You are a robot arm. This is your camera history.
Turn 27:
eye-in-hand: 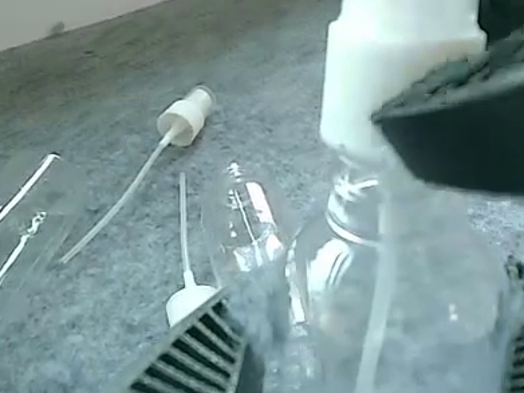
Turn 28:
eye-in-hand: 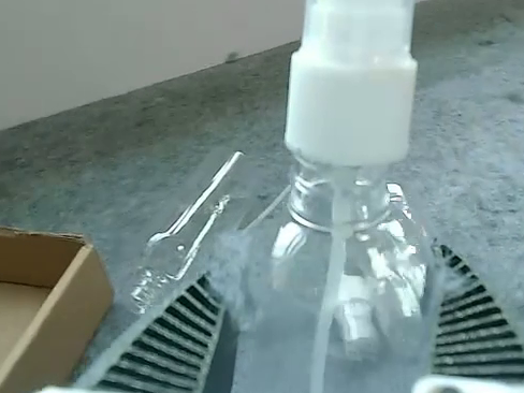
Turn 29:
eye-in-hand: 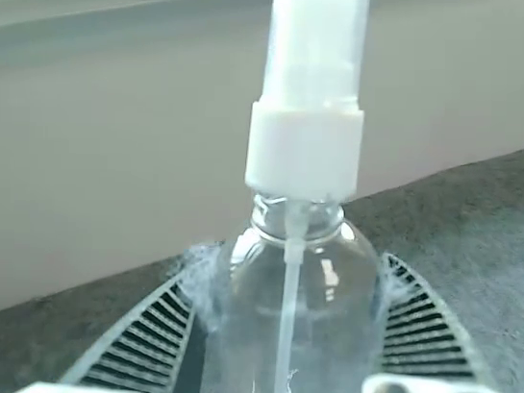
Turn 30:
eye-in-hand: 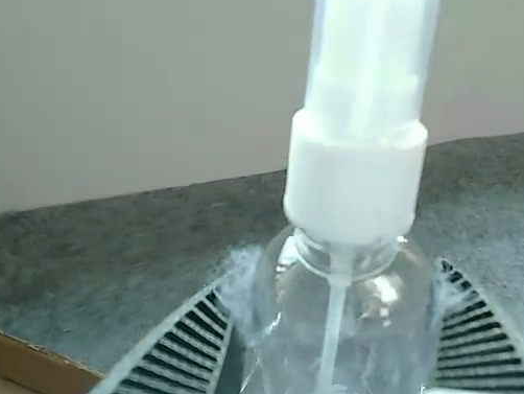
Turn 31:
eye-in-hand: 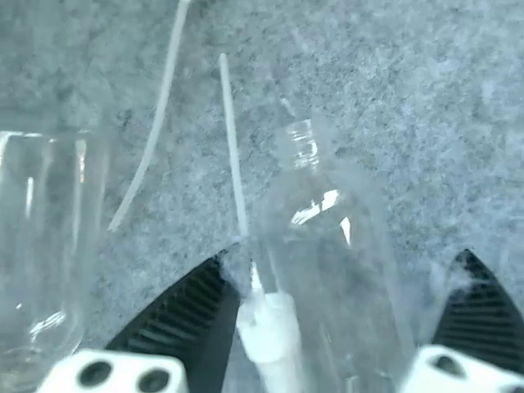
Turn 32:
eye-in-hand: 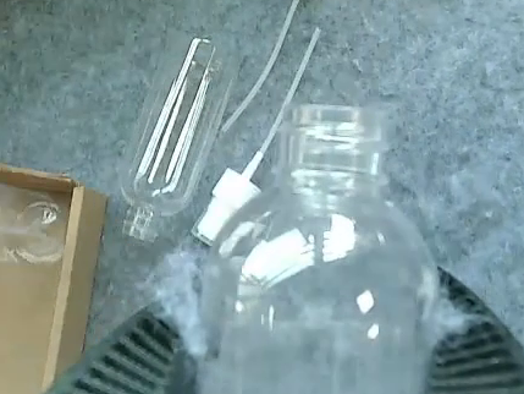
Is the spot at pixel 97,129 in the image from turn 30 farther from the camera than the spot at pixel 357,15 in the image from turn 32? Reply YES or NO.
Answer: YES
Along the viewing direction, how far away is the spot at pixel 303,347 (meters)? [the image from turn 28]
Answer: ~0.112 m
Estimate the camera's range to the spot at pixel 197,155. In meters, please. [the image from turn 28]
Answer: ~0.368 m
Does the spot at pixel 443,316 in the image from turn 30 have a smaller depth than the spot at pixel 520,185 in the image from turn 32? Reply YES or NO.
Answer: YES
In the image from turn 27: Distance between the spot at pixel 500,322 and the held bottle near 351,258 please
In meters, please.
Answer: ~0.028 m
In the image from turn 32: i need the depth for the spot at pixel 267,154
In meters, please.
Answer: ~0.314 m
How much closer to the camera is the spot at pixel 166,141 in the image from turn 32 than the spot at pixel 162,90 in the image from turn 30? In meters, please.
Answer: 0.091 m
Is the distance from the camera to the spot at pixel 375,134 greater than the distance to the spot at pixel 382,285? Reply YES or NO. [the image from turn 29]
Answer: YES
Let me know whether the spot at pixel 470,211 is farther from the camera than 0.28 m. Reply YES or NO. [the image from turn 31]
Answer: NO
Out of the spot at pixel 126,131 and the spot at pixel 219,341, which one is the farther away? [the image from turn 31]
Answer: The spot at pixel 126,131
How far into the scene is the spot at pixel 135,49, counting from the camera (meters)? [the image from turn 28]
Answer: ~0.443 m
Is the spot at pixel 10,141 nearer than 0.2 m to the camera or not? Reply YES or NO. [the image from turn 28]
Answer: NO
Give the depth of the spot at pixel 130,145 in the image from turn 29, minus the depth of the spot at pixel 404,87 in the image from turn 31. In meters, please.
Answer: 0.238 m
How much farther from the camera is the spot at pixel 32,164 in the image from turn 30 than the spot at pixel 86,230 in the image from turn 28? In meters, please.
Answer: 0.091 m
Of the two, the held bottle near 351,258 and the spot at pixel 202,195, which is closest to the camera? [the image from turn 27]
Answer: The held bottle near 351,258
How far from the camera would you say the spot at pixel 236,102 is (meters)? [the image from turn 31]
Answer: ~0.144 m
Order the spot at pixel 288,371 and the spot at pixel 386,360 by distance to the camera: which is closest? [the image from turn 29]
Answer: The spot at pixel 386,360
